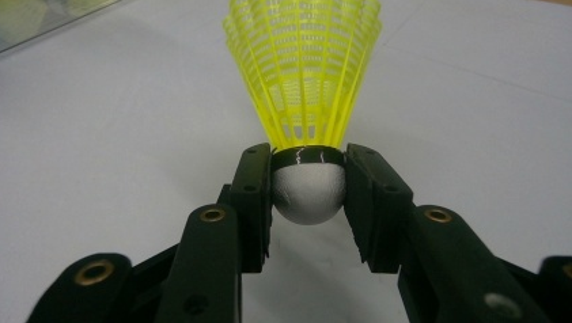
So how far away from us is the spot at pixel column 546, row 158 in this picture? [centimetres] 16.8
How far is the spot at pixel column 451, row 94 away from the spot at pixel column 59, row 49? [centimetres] 31.5
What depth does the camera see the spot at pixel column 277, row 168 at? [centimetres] 8.8
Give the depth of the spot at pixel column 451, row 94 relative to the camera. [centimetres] 20.4
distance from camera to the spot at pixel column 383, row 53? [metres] 0.235
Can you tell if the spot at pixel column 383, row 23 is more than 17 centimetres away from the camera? yes
